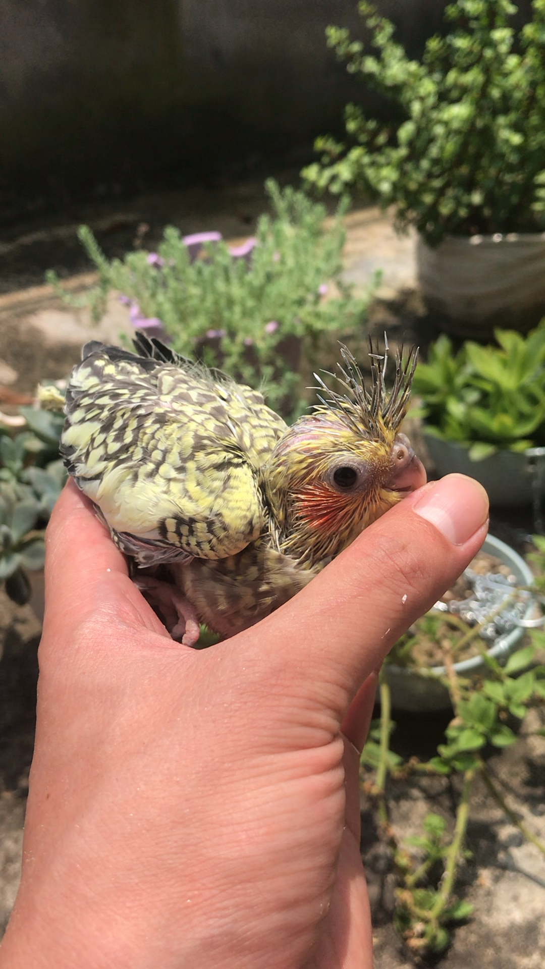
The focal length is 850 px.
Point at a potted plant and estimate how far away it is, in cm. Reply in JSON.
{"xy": [246, 295], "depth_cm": 66.8}
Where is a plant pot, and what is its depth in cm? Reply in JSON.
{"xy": [432, 688], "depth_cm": 58.0}
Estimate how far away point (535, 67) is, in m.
0.782
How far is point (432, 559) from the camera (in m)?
0.334
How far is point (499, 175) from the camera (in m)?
0.837
